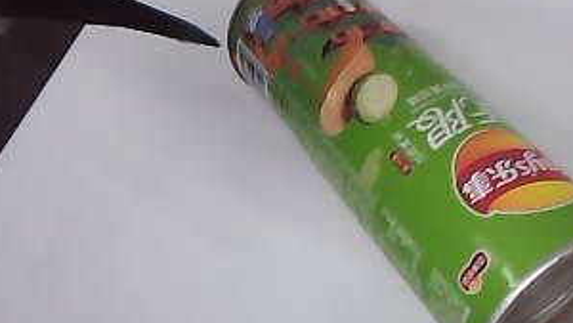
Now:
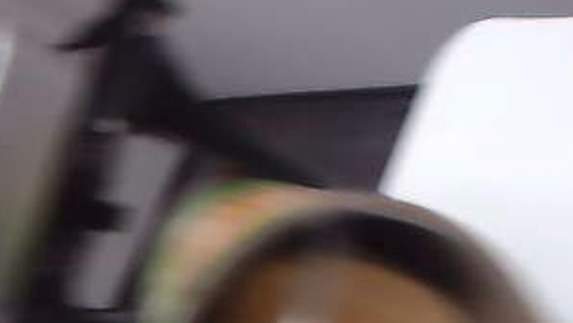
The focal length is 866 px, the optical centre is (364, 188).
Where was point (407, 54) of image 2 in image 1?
out of view
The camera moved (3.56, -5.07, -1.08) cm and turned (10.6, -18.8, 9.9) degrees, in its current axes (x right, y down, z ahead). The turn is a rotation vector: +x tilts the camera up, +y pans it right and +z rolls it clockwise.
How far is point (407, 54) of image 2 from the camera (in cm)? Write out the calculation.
In image 1: out of view, so can't triangulate
Depth by eye ≈ 159.5 cm
